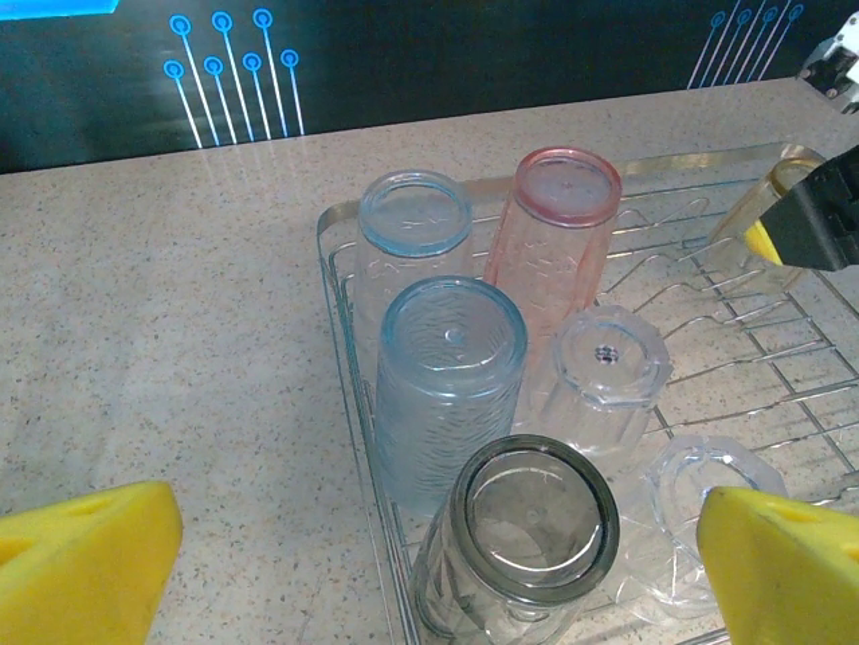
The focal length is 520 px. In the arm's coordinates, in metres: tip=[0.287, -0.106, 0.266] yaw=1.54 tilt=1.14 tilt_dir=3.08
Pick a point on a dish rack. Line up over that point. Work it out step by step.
Dish rack: pixel (765, 363)
Where the gripper would land: below the image
Offset right in the image: about 0.284 m
Offset up in the image: about 0.210 m
Image right, in the arm's axes = (cos(yaw), sin(yaw)) = (cos(1.54), sin(1.54)) = (0.031, 1.000)
Image up, in the arm's axes = (-sin(yaw), cos(yaw)) = (-1.000, 0.031)
Move = offset right * image right + offset up * image up = 0.284 * (0.031, 1.000) + 0.210 * (-1.000, 0.031) = (-0.201, 0.291) m
Goal = tip + move = (0.287, -0.106) + (-0.201, 0.291) = (0.086, 0.185) m
Distance to move = sqrt((-0.201)^2 + 0.291^2) = 0.354 m
Already lined up (within 0.02 m)? 0.354 >= 0.02, so no
